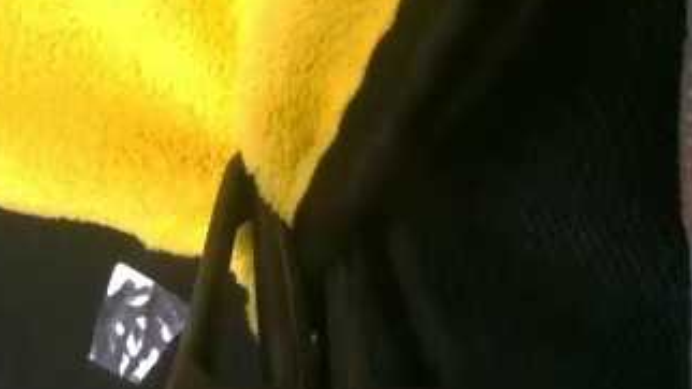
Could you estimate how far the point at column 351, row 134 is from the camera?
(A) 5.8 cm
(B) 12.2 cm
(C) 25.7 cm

(B)

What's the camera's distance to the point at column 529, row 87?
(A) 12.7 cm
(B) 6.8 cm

(A)

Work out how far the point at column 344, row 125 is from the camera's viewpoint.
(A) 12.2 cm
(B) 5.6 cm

(A)

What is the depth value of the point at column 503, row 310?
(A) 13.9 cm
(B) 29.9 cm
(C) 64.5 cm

(A)

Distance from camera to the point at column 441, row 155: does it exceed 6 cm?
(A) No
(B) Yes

(B)

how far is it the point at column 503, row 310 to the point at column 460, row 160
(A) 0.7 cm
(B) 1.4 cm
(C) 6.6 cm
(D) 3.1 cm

(D)

